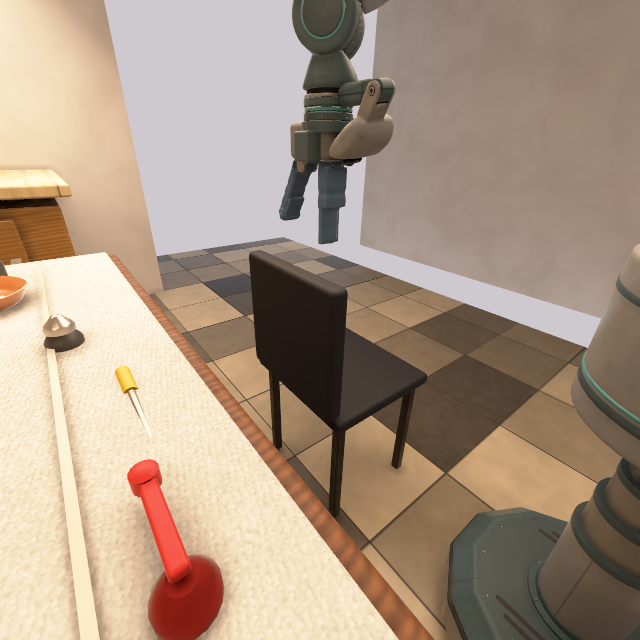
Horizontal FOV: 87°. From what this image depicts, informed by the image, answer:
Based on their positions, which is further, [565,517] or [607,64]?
[607,64]

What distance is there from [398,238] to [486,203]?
1.048 meters

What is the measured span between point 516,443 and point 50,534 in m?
1.603

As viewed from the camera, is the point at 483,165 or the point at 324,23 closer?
the point at 324,23

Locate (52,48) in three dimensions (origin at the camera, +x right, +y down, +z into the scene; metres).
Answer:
(-1.546, -1.569, 1.936)

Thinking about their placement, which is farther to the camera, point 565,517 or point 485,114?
point 485,114

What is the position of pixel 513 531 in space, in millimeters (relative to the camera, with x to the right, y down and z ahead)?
(519, 568, 899)

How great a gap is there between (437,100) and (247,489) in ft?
12.134

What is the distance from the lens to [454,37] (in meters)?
2.831

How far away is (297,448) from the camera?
138.3 cm

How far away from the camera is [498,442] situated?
4.706ft

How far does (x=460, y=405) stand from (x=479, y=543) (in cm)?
83.1

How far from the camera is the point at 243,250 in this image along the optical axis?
4013 millimetres

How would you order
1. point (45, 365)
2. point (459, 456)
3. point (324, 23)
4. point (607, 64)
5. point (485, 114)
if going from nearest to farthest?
point (324, 23)
point (45, 365)
point (459, 456)
point (607, 64)
point (485, 114)

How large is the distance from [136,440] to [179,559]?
0.614ft

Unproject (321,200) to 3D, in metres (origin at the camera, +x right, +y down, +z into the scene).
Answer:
(0.002, -0.166, 0.466)

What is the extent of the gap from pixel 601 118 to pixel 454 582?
2.914m

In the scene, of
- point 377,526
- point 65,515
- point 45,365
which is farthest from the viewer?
point 377,526

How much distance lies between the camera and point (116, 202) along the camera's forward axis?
2401 mm

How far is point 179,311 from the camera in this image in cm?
250.1

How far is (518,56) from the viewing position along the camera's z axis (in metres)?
2.520

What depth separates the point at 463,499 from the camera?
3.922ft

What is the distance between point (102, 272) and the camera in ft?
2.922
